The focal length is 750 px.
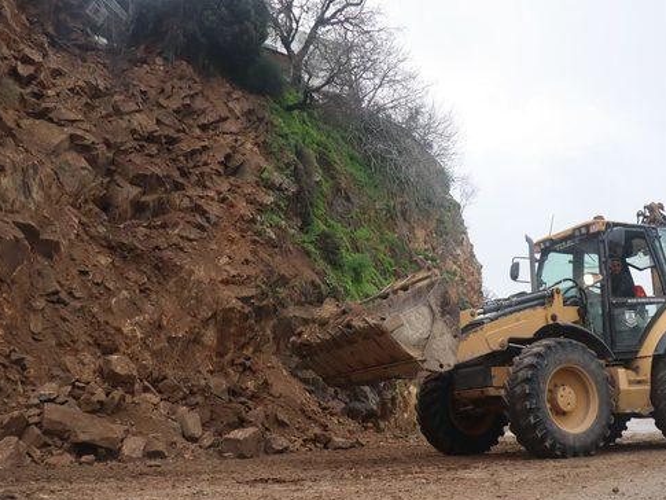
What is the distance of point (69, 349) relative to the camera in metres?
10.3

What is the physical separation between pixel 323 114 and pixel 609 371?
1229cm

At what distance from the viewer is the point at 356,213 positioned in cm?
1831

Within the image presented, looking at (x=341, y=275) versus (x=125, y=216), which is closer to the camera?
(x=125, y=216)

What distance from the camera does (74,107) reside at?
1357cm

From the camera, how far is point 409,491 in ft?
21.6

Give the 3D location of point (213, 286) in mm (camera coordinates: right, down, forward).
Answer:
(-2019, 614, 12665)

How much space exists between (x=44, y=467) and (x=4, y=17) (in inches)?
349

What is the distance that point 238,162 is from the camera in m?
15.3

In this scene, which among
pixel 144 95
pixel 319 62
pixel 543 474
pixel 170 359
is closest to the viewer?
pixel 543 474

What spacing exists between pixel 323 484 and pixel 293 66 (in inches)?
590

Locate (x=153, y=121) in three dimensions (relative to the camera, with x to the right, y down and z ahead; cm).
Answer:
(-357, -255, 1477)

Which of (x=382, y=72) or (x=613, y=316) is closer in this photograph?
(x=613, y=316)

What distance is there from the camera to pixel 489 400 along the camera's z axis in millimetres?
9501

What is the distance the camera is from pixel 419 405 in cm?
1032

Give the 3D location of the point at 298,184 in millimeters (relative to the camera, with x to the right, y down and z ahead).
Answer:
(-744, -1409, 16229)

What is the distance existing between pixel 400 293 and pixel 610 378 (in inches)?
113

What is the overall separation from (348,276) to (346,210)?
108 inches

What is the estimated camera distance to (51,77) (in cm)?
1362

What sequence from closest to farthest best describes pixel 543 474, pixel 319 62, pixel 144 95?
pixel 543 474
pixel 144 95
pixel 319 62

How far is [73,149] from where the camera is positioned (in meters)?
12.7

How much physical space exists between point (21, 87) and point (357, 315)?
25.6ft

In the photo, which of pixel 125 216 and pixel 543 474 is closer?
pixel 543 474
